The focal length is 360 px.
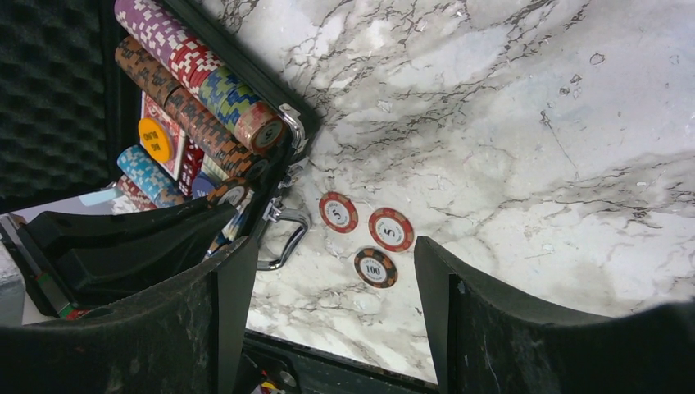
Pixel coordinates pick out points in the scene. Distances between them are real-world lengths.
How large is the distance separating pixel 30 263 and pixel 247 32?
0.210 m

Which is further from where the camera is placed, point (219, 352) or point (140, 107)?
point (140, 107)

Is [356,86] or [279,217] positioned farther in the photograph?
[279,217]

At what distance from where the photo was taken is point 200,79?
266mm

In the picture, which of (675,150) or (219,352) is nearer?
(219,352)

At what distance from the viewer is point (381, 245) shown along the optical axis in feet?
0.992

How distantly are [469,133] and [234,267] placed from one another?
16.5 cm

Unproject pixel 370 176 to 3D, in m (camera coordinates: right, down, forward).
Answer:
(0.016, -0.017, 0.279)

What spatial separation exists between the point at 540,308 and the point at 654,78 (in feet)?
0.510

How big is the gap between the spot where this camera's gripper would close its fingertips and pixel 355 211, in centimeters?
15.4

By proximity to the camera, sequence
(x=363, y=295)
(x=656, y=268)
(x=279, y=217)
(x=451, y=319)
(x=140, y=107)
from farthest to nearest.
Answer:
(x=140, y=107)
(x=363, y=295)
(x=279, y=217)
(x=656, y=268)
(x=451, y=319)

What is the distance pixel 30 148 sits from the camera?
369 millimetres

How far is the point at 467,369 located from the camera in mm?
84

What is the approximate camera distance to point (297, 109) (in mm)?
258

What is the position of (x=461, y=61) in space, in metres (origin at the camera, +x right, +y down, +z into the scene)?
(0.064, -0.079, 0.204)

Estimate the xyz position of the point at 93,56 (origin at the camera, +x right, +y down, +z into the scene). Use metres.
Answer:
(-0.241, -0.135, 0.332)

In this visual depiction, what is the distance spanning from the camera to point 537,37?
179 mm

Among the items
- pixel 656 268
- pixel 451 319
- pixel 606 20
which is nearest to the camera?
pixel 451 319

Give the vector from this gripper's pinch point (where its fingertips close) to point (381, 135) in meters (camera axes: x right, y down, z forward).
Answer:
(0.028, -0.064, 0.107)

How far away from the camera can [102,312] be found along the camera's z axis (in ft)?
0.245

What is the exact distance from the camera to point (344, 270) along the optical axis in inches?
13.72

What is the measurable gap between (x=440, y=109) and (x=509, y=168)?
5.6 cm

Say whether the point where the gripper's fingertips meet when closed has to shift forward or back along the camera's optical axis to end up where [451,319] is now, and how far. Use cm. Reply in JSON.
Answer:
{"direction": "back", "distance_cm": 5.2}

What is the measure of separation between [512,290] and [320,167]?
22.9cm

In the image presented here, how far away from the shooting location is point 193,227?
0.824 feet

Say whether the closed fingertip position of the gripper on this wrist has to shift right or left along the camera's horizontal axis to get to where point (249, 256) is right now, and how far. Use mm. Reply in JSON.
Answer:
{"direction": "left", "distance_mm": 33}

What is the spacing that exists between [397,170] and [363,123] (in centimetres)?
4.2
